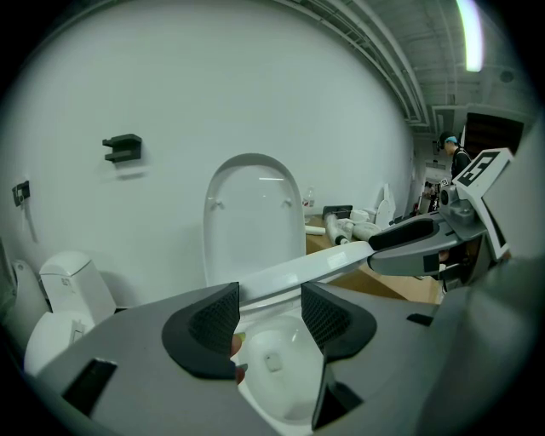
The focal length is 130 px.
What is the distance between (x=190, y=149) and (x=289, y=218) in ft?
1.796

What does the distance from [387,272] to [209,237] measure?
43.7cm

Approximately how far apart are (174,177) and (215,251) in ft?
1.328

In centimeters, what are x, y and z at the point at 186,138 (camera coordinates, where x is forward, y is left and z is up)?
(46.7, 39.1, 37.3)

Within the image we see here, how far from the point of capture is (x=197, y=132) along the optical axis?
1.575 feet

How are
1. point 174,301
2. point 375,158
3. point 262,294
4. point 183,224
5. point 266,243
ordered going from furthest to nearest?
point 375,158 > point 183,224 > point 266,243 > point 262,294 > point 174,301

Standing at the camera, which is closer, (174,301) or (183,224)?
(174,301)

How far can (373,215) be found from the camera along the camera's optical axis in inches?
34.54

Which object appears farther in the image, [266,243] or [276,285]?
[266,243]

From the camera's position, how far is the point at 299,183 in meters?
0.788

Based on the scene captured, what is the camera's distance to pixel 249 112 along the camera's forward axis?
1.790 feet

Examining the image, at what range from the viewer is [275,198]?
474mm

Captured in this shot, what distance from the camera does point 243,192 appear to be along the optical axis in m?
0.432

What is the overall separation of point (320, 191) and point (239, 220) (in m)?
0.676

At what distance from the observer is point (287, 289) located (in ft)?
0.355

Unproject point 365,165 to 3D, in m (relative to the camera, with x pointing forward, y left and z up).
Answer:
(1.064, -0.936, 0.540)

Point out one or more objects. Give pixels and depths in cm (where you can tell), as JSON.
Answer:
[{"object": "bowl", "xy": [277, 375]}, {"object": "seat", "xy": [315, 267], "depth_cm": 11.7}]

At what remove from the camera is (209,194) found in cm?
37.3
